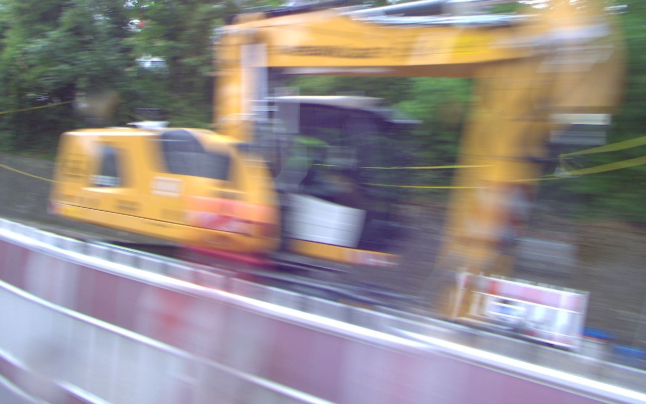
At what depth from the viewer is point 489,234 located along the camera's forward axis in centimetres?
390

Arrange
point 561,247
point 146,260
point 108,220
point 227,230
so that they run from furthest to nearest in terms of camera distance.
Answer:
point 108,220
point 146,260
point 227,230
point 561,247

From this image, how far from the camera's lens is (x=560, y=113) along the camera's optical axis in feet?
12.1

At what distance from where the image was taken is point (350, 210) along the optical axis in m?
5.46

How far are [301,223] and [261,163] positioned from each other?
976 mm

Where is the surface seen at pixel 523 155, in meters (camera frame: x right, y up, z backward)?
(1.61, 0.36, -3.86)

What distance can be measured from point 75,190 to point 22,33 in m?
11.3

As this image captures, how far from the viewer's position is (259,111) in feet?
18.7

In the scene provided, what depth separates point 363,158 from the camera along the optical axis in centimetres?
541

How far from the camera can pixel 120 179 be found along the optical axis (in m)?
5.55

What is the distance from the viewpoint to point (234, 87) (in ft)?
19.4

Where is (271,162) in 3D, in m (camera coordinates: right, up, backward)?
(-0.58, 0.44, -5.63)

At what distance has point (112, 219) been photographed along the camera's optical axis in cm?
545

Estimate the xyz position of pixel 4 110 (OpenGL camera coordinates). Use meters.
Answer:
(-10.61, 2.94, -16.66)

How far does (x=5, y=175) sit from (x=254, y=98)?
1468 cm

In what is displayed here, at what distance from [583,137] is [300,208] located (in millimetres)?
3201

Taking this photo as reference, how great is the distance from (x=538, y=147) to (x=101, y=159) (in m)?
4.70

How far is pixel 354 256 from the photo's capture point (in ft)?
17.9

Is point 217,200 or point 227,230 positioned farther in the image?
point 227,230

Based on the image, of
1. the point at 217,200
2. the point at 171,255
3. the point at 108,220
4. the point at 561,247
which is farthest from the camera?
the point at 171,255

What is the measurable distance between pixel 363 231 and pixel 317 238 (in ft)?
1.86

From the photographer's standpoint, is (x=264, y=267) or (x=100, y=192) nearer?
(x=264, y=267)

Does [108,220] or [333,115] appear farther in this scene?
[333,115]
